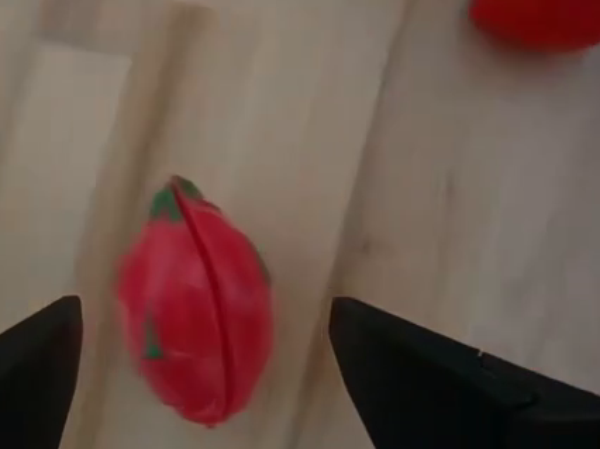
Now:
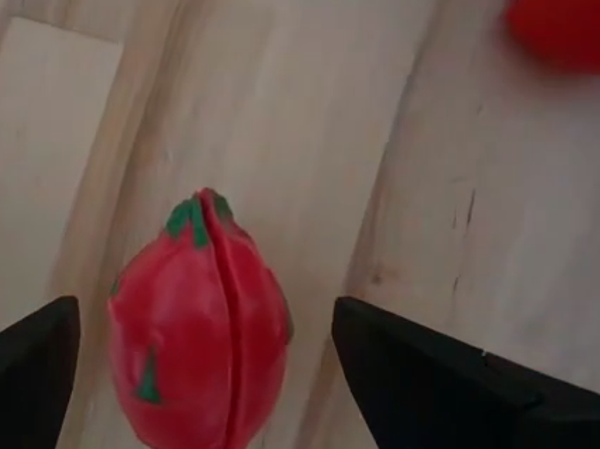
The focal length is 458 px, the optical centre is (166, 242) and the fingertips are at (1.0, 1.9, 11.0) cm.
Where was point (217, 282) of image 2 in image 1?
[195, 253]
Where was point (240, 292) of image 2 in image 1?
[214, 258]
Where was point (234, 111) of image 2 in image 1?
[227, 112]
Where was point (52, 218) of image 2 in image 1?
[72, 218]
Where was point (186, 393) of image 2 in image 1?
[184, 352]
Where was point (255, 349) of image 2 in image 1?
[240, 306]
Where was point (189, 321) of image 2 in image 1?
[181, 285]
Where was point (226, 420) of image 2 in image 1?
[223, 376]
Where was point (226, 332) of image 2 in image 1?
[208, 294]
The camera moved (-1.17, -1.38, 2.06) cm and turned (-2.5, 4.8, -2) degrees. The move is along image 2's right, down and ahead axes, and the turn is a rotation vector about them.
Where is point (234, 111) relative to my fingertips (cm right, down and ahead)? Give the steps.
Match in image 1: (227, 112)
Lens distortion: small
Without the rotation = (227, 112) rotated by (2.5, -4.8, 2) degrees = (194, 93)
Disparity in x = 194 − 234 = -40 px
Pixels from centre = 194 − 166 = 28 px
Depth = (focal length × move right − pixels from centre × move ahead) ÷ disparity = (458 × (-1.17) − 28 × 2.06) ÷ (-40) = (-535.86 − 57.68) ÷ (-40) = -593.54 ÷ (-40) = 14.8 cm
Right of the camera = (x − centre x) × depth ÷ focal length = (234 − 166) × 14.8 ÷ 458 = 2.2 cm
Down from the camera = (y − centre y) × depth ÷ focal length = (111 − 242) × 14.8 ÷ 458 = -4.2 cm
From the fingertips = (right, down, depth) − fingertips = (2.2, -4.2, 14.8) − (1.0, 1.9, 11.0) = (1.2, -6.1, 3.8) cm
Between the fingers? no
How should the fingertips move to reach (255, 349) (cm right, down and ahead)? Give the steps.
Match in image 1: (240, 306)
Lens distortion: small
Without the rotation = (240, 306) rotated by (2.5, -4.8, 2) degrees = (199, 287)
Disparity in y = 287 − 349 = -62 px
Pixels from centre = 287 − 242 = 45 px
Depth = (focal length × move down − pixels from centre × move ahead) ÷ disparity = (458 × (-1.38) − 45 × 2.06) ÷ (-62) = (-632.04 − 92.7) ÷ (-62) = -724.74 ÷ (-62) = 11.7 cm
Right of the camera = (x − centre x) × depth ÷ focal length = (255 − 166) × 11.7 ÷ 458 = 2.3 cm
Down from the camera = (y − centre y) × depth ÷ focal length = (349 − 242) × 11.7 ÷ 458 = 2.7 cm
From the fingertips = (right, down, depth) − fingertips = (2.3, 2.7, 11.7) − (1.0, 1.9, 11.0) = (1.3, 0.8, 0.7) cm
Between the fingers? maybe
